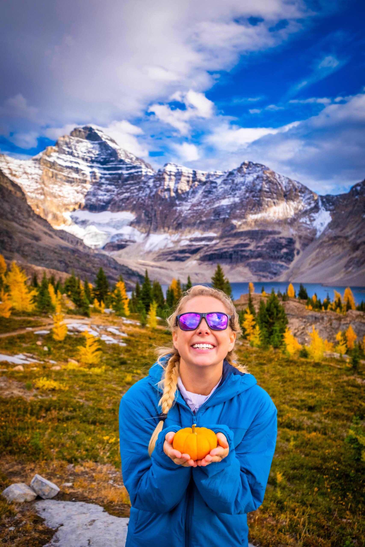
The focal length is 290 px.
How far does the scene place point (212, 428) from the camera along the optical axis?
2.12 meters

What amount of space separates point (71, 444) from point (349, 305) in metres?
78.7

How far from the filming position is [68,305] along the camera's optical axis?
1646 inches

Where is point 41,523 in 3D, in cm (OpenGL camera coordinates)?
(-222, -393, -458)

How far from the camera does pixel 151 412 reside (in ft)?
8.81

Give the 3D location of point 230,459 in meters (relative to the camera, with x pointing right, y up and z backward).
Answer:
(0.34, -1.33, -2.07)

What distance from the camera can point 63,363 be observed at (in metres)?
17.8

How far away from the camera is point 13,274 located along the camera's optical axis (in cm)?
3183

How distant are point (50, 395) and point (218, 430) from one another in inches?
445

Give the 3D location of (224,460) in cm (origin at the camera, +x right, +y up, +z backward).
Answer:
(30, -132, -206)

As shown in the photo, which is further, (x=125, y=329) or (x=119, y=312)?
(x=119, y=312)

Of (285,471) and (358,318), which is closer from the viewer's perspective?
(285,471)

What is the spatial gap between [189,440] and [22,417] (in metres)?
9.32

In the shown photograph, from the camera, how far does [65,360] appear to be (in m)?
18.5

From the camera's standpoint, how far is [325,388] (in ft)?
50.9

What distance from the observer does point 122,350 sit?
23125 millimetres

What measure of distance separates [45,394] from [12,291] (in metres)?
23.9

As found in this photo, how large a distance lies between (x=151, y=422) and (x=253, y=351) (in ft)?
83.5

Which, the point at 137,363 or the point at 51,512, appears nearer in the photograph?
the point at 51,512

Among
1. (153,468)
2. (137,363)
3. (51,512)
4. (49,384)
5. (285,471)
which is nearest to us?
(153,468)

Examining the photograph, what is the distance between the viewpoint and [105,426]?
378 inches

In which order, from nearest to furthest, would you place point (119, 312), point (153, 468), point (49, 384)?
point (153, 468)
point (49, 384)
point (119, 312)

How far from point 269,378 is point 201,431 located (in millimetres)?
17342
